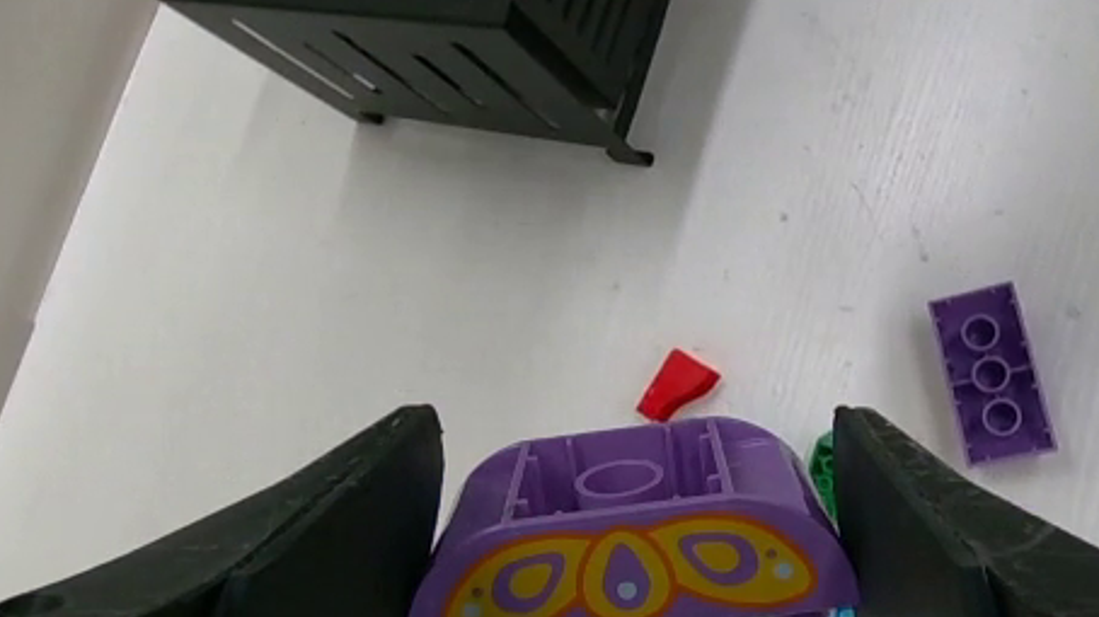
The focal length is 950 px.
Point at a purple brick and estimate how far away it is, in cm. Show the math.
Location: (993, 383)
Edge pixels: (972, 293), (1012, 455)
Size in the image = sqrt((1012 - 972)^2 + (455 - 293)^2) = 167 px
True size: about 6.1 cm
Depth = focal length * true size / size in the image = 950 * 6.1 / 167 = 34.7 cm
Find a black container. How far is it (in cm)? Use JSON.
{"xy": [531, 35], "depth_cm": 34.7}
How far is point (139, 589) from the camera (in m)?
0.079
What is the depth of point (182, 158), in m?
0.571
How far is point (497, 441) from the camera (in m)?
0.441
